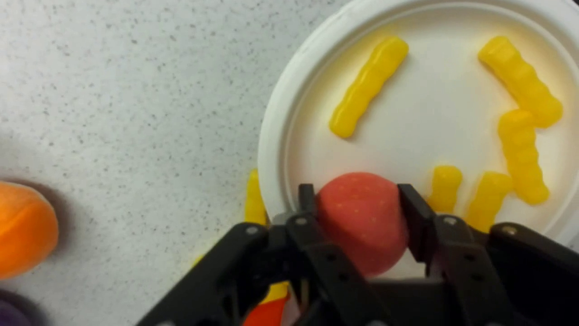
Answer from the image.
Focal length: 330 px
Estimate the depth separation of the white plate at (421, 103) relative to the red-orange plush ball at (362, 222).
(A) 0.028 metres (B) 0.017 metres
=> (A)
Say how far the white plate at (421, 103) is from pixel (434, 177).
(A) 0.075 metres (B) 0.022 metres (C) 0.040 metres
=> (C)
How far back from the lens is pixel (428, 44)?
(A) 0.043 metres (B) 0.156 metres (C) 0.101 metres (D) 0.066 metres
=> (B)
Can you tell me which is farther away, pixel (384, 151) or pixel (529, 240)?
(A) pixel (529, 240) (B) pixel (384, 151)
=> (B)
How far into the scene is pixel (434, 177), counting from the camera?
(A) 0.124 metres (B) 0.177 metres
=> (B)
